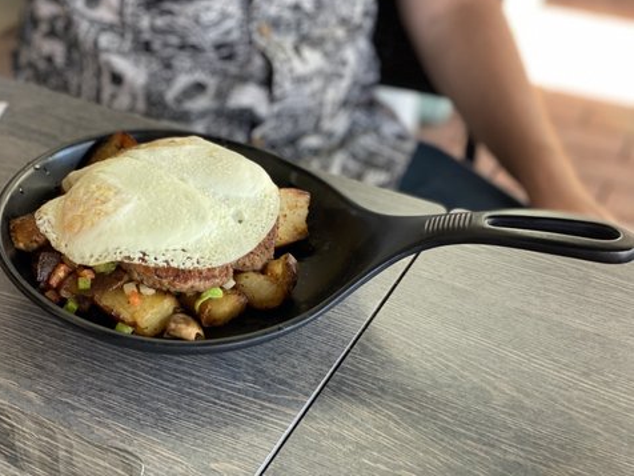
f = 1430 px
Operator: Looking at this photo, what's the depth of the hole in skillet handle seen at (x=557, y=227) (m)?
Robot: 0.750 m
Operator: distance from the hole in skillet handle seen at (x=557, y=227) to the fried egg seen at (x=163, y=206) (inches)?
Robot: 8.2 in
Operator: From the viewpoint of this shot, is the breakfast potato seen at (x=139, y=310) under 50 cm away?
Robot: no
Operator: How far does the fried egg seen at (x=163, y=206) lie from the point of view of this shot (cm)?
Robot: 74.6 cm
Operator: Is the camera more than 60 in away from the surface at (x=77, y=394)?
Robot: no
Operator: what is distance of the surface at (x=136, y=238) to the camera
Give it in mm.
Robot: 731 mm
